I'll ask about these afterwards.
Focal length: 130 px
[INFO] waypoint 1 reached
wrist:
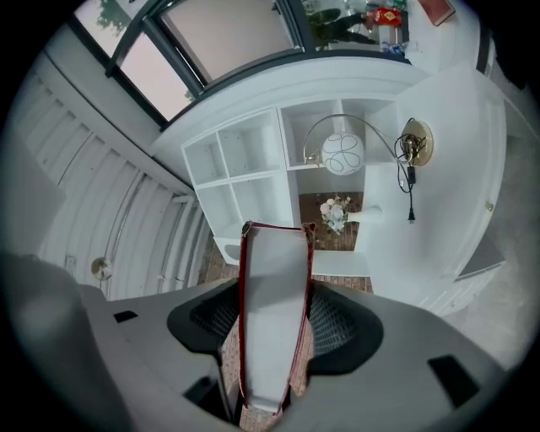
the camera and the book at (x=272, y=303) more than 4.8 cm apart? yep
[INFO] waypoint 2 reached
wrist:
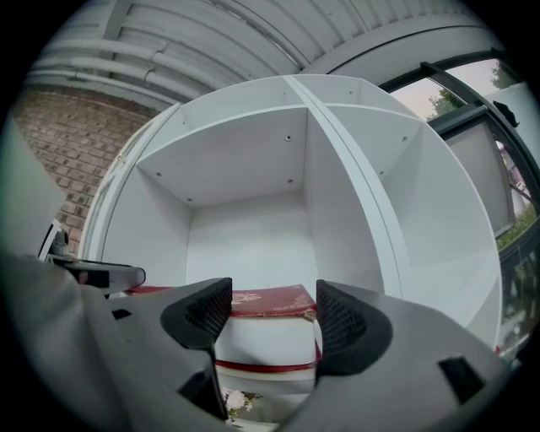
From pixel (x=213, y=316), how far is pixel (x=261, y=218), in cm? About 32.5 cm.
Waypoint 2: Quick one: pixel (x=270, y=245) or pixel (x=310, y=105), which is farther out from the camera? pixel (x=270, y=245)
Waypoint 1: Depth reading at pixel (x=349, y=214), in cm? Depth: 68.5 cm.
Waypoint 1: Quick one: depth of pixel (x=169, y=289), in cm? It's about 108.8 cm away.
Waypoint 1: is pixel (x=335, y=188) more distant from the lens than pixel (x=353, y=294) yep
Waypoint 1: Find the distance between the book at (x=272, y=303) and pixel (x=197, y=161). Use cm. Just about 104.2 cm.
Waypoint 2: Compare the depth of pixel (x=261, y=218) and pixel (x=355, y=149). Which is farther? That's pixel (x=261, y=218).
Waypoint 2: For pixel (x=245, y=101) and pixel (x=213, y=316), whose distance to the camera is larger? Pixel (x=245, y=101) sits farther back.
